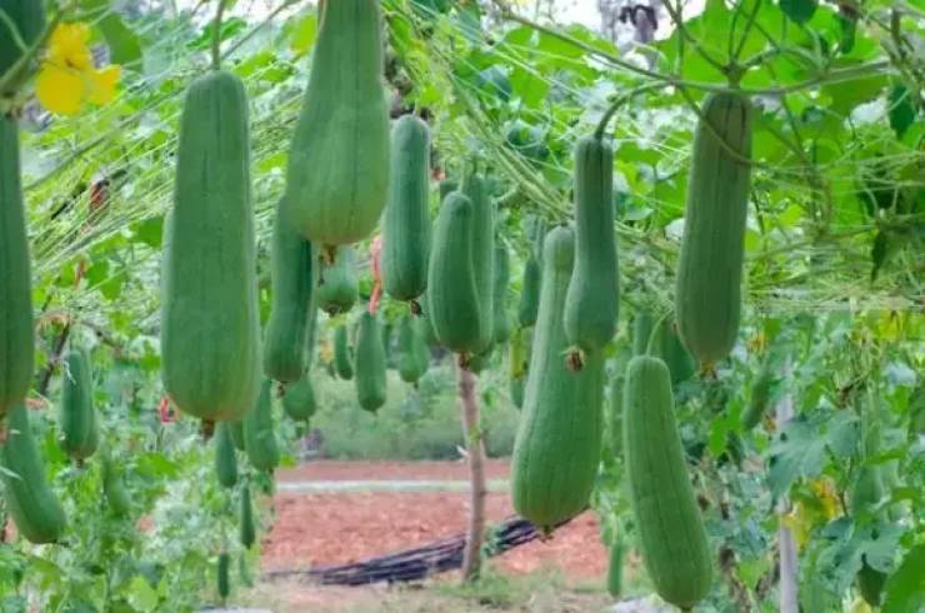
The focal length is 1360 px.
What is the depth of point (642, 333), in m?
3.26
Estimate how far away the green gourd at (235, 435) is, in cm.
533.8
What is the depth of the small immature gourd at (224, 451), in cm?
604.3
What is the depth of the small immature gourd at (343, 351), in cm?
688.3
